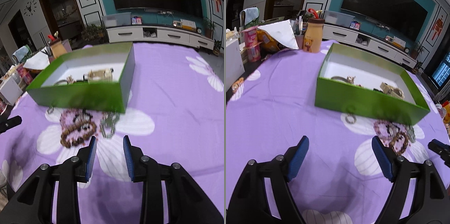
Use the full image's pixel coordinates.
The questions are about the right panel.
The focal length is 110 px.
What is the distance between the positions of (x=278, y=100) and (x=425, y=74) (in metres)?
3.315

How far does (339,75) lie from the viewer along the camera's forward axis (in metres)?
0.295

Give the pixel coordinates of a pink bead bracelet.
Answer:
[381,127]

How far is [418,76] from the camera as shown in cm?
208.5

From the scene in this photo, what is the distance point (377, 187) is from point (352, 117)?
0.147 meters

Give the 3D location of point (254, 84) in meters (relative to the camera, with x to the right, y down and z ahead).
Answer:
(-0.216, -0.070, 0.202)

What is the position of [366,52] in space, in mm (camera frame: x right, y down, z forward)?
(90, -190, 293)

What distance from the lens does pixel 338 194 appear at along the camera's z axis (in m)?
0.124

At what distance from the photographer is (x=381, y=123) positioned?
0.228 meters

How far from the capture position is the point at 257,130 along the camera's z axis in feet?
0.483

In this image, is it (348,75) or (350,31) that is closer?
(348,75)

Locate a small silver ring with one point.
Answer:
(350, 119)

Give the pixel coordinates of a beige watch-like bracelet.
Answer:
(391,89)

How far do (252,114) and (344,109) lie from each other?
0.190m

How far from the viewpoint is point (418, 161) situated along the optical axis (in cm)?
18.6

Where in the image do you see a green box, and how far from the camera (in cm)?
(367, 100), 18.4 cm

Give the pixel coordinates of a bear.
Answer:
(237, 84)

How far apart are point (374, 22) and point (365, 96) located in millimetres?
2170

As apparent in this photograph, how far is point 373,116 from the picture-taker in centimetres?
22.4

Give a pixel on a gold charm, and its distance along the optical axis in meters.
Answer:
(351, 79), 0.281 meters

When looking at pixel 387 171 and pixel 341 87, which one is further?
pixel 341 87

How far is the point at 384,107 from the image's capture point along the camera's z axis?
19.6 cm

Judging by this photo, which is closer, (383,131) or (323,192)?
(323,192)
